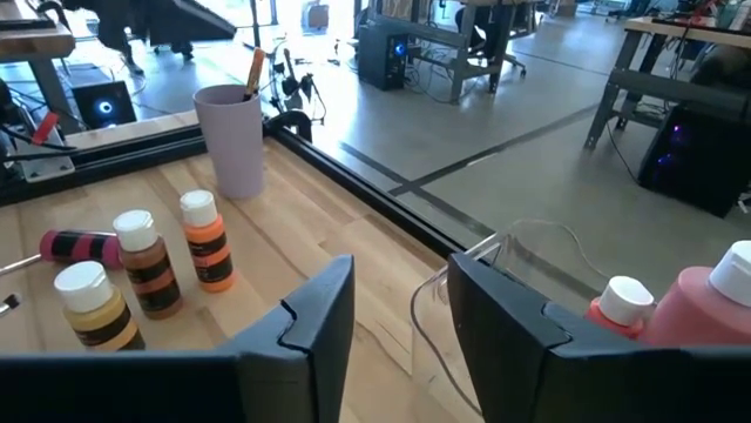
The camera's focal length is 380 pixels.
Question: If the image is read out row by row starting from the top, is the small orange-banded bottle at 202,221 reached after the cup? Format: JSON
Answer: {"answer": "yes"}

Question: To crop the cup out of this picture while leaving the small white cap at 82,282 in, which edge, left or right, should the crop come from? Format: JSON
Answer: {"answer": "right"}

Question: Is the gripper's left side, from the camera's view, the side facing the cup? Format: JSON
Answer: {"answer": "yes"}

Question: Spin the picture a full turn in its own plane. Which side of the small white cap at 82,282 is the small orange-banded bottle at 202,221 on then, left or right? Format: JSON
Answer: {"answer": "right"}

Question: Moving straight at a fixed speed, which of the small white cap at 82,282 or the cup would take the camera fewer seconds to touch? Format: JSON
Answer: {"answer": "the small white cap"}

Question: If a ripple spread out evenly in all directions from the camera, which object would it pass first, the small white cap at 82,282 or the cup? Format: JSON
Answer: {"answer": "the small white cap"}

